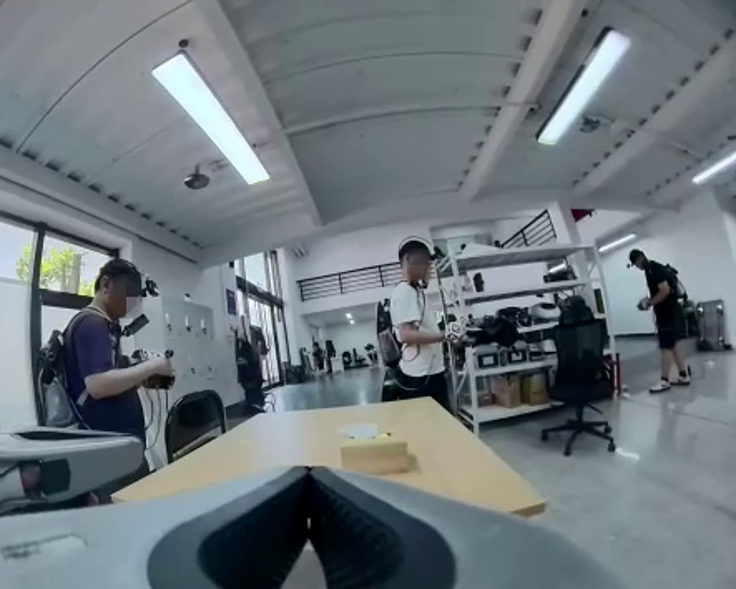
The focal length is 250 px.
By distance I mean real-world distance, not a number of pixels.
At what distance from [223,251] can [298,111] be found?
2222mm

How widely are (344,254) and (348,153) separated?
332.1 centimetres

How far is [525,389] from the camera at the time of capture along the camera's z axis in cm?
239.5

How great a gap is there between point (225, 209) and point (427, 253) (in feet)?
7.52

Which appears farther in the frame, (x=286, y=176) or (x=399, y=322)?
(x=286, y=176)

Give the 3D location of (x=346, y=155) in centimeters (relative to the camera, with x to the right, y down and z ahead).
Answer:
(-16.3, -133.7, 232.5)

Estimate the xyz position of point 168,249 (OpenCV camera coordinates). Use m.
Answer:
(-2.382, -0.659, 2.496)

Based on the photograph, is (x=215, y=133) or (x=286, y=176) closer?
(x=215, y=133)

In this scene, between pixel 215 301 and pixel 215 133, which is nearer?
pixel 215 133

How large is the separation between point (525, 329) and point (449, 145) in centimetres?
196.4

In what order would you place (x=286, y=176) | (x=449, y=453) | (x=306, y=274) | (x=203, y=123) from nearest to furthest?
(x=449, y=453), (x=203, y=123), (x=286, y=176), (x=306, y=274)

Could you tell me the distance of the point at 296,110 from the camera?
168.8cm

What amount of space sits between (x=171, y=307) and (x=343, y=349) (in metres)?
4.07

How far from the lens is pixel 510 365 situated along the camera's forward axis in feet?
8.05

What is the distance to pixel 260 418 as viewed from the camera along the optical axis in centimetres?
112.5

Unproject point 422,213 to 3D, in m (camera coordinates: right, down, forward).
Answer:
(0.707, -1.037, 3.265)

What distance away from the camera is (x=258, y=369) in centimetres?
321.3

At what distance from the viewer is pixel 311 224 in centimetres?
315.7

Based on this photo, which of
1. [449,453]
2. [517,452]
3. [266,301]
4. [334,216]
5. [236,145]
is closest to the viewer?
[449,453]

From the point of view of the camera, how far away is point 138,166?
4.993 ft

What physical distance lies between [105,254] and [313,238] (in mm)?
2523

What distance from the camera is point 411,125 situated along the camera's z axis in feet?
6.95

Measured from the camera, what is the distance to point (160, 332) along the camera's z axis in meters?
1.76
